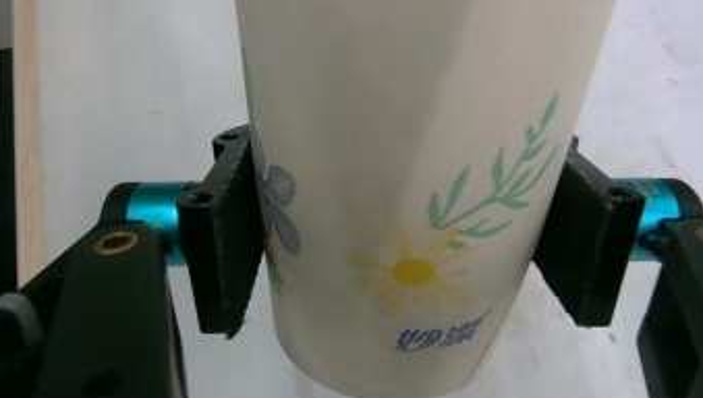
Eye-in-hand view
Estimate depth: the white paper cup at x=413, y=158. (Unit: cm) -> roughly 6.4 centimetres
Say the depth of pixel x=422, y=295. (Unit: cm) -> roughly 7.9 centimetres
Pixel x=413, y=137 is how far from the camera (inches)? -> roughly 2.4 inches
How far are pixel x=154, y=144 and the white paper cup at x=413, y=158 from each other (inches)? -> roughly 5.8 inches
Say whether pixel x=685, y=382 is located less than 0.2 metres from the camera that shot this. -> yes
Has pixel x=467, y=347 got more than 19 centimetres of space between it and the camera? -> no
